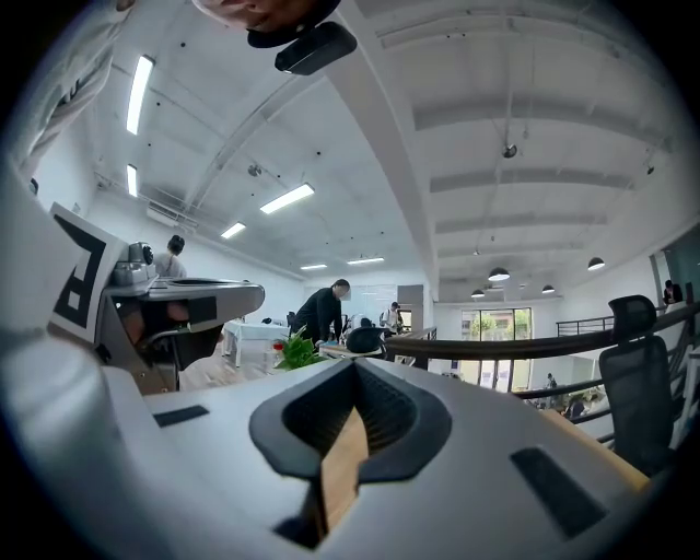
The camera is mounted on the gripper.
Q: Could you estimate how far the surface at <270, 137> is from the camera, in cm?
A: 206.0 cm.
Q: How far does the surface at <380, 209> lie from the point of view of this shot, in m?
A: 3.912 m.
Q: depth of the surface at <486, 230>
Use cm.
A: 376.1 cm.
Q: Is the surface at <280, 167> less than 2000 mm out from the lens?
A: Nope.
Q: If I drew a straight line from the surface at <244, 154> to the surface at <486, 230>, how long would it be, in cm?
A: 593.6 cm.
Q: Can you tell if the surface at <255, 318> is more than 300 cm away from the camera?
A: Yep.
